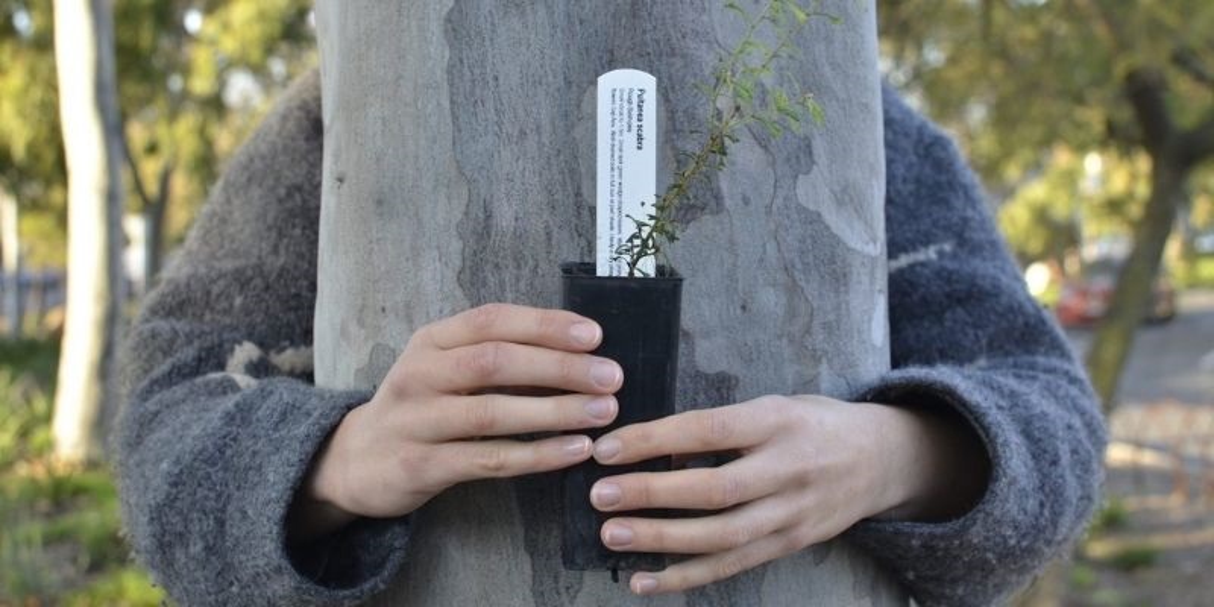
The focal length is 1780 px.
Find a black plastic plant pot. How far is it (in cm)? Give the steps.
Location: (639, 396)
Endpoints: (600, 569), (636, 278)
Size in pixels = √((636 - 600)² + (569 - 278)²) = 293 px
True size ≈ 11.8 cm
Distance from the camera = focal length × true size / size in pixels = 1780 × 11.8 / 293 = 71.7 cm
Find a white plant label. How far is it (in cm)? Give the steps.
Location: (624, 164)
Endpoints: (618, 275), (630, 70)
Size in pixels = √((630 - 618)² + (275 - 70)²) = 205 px
True size ≈ 8.6 cm
Distance from the camera = focal length × true size / size in pixels = 1780 × 8.6 / 205 = 74.7 cm
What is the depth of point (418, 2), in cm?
81.4
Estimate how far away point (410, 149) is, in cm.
81.1
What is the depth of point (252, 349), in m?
0.98
